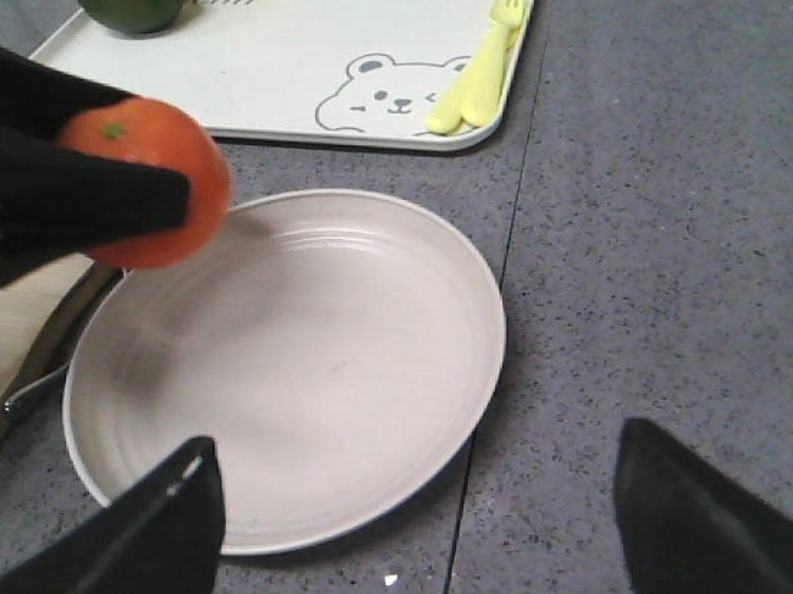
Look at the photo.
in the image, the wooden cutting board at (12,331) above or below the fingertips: above
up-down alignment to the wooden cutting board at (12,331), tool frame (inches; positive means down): 3.0
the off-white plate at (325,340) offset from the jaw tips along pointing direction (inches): 8.5
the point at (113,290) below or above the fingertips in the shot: above
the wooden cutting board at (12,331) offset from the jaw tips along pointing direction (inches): 9.0
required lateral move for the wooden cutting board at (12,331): left
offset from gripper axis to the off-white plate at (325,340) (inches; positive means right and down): [-1.9, 2.9]
